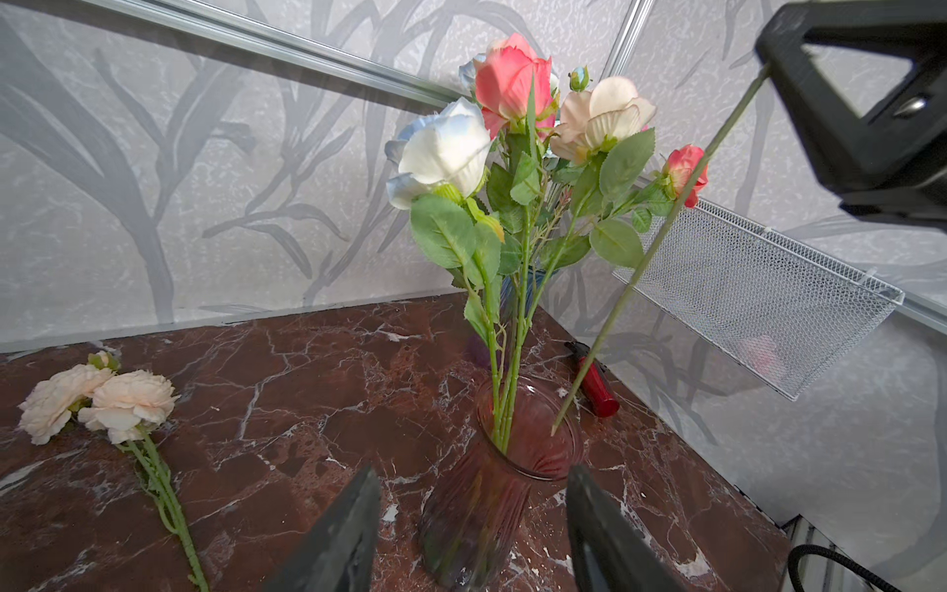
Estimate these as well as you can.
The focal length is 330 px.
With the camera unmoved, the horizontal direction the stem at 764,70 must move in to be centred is left.
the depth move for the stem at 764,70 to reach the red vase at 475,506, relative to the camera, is farther
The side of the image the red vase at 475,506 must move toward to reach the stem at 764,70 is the right.
